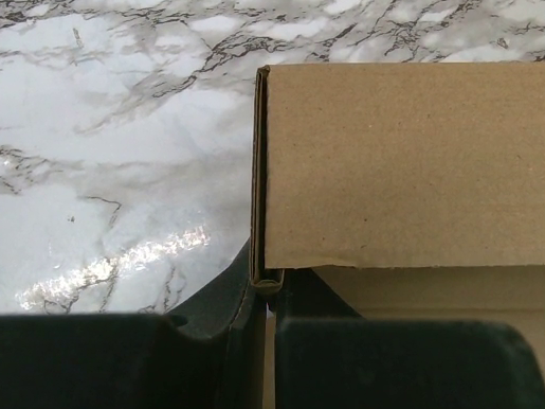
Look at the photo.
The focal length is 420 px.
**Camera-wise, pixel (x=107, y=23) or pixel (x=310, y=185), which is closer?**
Pixel (x=310, y=185)

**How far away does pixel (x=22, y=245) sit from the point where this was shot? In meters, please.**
0.174 meters

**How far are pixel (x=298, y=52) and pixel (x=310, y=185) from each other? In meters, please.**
0.130 meters

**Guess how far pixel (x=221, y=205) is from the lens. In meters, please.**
0.184 meters

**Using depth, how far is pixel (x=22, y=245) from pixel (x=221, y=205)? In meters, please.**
0.082 meters

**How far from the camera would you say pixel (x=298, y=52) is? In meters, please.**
0.198 meters

